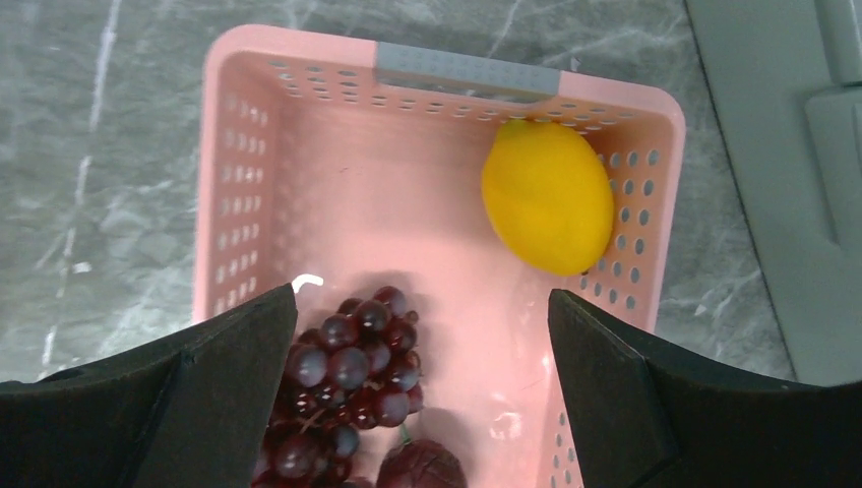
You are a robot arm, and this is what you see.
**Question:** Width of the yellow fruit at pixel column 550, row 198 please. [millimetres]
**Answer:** 73 millimetres

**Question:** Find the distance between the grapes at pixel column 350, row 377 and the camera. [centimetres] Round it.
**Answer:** 21 centimetres

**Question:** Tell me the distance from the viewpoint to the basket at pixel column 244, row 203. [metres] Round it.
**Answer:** 0.21 metres

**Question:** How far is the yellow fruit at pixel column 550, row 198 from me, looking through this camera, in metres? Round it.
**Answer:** 0.22 metres

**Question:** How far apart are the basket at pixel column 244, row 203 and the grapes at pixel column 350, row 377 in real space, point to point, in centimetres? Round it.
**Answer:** 10 centimetres

